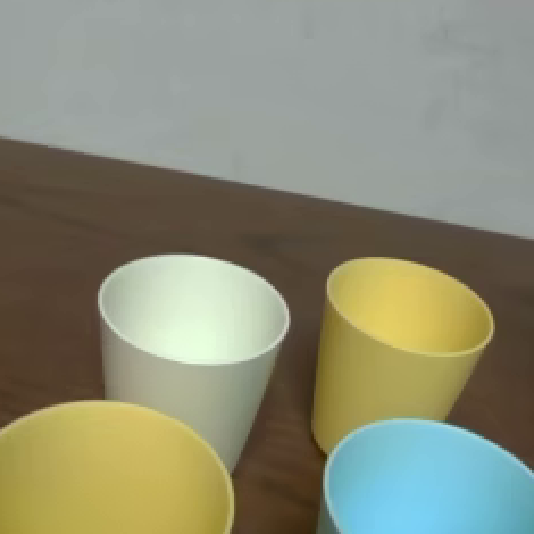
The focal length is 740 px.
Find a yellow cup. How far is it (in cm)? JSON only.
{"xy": [405, 321], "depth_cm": 35.8}
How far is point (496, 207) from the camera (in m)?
0.587
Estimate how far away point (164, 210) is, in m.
0.547
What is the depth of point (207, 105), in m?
0.567
